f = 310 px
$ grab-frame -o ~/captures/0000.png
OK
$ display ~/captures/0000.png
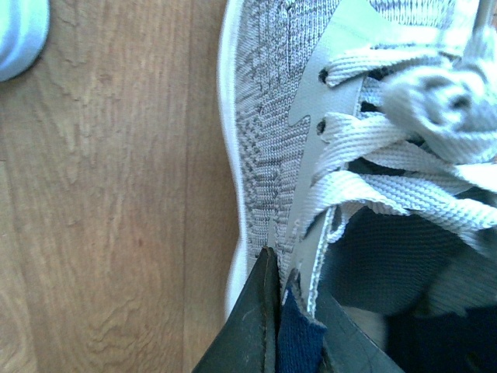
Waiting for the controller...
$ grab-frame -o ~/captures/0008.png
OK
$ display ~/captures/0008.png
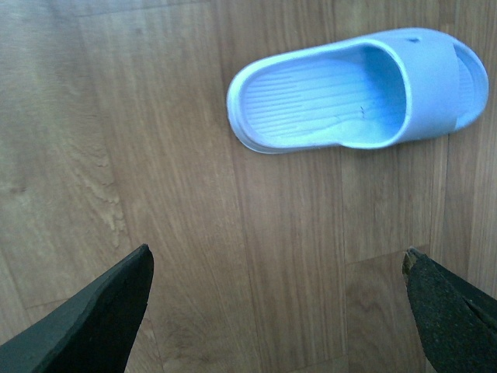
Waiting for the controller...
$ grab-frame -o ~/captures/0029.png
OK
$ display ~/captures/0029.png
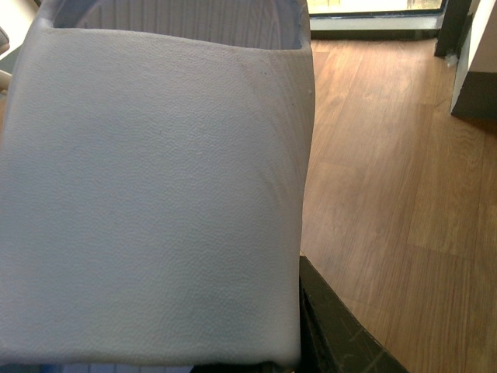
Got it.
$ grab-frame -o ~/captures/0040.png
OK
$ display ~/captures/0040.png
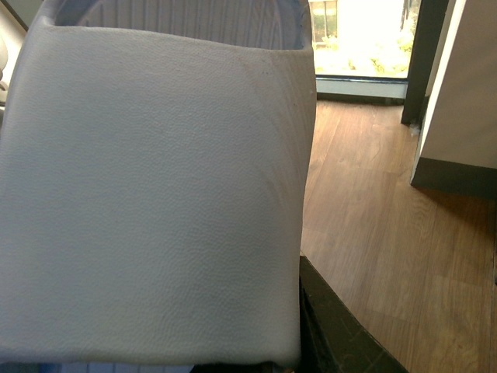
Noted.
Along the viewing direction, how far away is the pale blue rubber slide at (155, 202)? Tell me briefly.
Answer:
The depth is 62 millimetres.
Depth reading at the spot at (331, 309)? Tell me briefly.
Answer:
The camera is 69 millimetres from the spot at (331, 309).
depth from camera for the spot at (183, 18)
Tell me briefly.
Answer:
Around 82 millimetres.
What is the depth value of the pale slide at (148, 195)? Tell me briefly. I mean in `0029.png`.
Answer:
Depth: 62 millimetres.
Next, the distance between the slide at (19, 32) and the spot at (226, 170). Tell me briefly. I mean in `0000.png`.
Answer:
Close to 115 millimetres.
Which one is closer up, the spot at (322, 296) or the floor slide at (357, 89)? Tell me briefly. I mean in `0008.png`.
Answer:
That would be the floor slide at (357, 89).
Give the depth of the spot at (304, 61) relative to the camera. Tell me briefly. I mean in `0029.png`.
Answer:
Depth: 77 millimetres.
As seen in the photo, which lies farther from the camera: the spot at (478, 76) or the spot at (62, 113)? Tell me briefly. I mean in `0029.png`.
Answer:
My answer is the spot at (478, 76).
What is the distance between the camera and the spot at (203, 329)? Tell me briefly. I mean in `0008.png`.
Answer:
It's 327 millimetres away.
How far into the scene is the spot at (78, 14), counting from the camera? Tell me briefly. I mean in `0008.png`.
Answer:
Its depth is about 242 millimetres.
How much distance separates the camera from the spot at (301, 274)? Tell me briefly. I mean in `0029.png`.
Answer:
Its depth is about 77 millimetres.
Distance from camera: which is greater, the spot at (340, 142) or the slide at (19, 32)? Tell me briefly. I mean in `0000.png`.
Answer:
The slide at (19, 32).
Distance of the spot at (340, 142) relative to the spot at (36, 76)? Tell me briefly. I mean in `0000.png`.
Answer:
It comes to 167 millimetres.
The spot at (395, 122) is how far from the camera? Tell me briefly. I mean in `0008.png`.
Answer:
About 281 millimetres.
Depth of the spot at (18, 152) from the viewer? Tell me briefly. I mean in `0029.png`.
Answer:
The camera is 64 millimetres from the spot at (18, 152).
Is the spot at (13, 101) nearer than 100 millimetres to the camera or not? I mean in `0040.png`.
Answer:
Yes.
